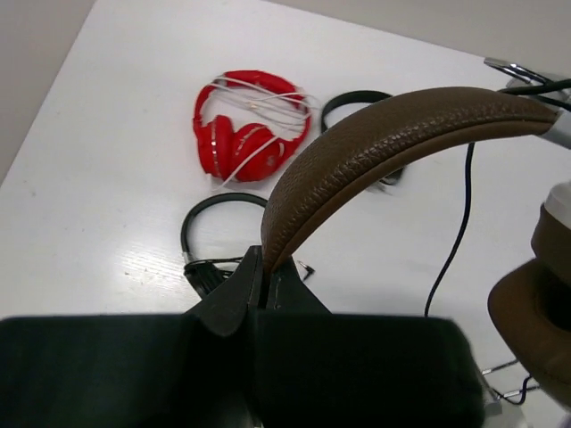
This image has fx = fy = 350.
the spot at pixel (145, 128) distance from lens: 54.7 centimeters.
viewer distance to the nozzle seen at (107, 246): Not found.
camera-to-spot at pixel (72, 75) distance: 56.2 centimeters.
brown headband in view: Yes.
